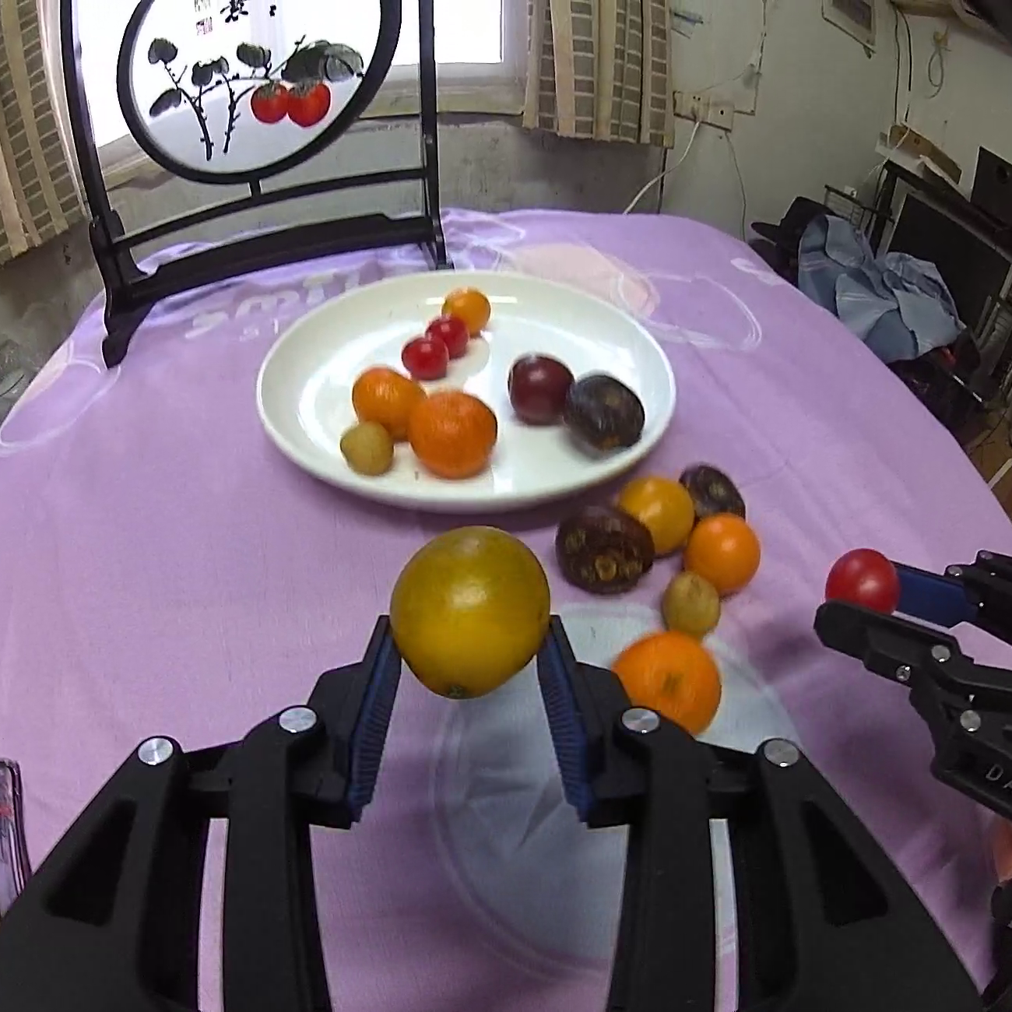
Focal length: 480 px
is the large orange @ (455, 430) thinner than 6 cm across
yes
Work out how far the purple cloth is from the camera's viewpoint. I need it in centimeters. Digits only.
21.2
